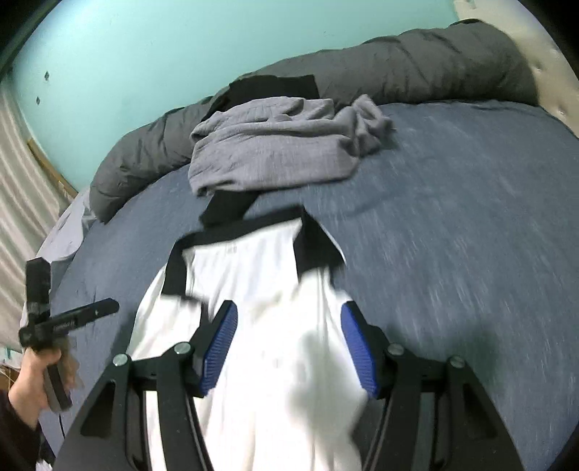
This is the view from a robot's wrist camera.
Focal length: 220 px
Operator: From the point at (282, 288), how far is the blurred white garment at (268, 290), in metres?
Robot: 0.017
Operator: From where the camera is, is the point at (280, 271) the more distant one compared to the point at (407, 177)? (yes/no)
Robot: No
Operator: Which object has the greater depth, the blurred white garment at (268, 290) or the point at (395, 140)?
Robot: point at (395, 140)
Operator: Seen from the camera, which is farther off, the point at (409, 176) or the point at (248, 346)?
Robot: point at (409, 176)
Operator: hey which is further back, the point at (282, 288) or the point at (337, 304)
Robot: point at (282, 288)
